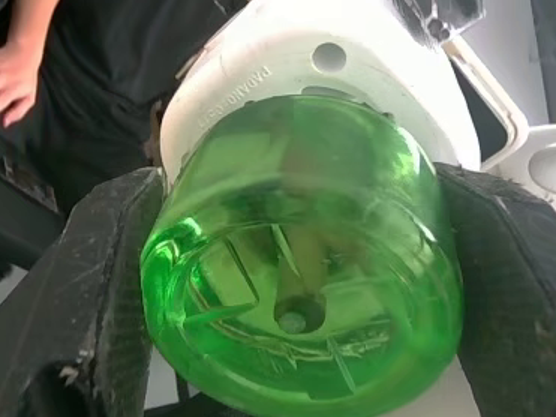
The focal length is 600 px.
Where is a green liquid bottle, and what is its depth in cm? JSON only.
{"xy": [303, 284], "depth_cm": 7.7}
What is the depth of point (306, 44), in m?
0.10
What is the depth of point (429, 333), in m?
0.07
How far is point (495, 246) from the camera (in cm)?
7.3
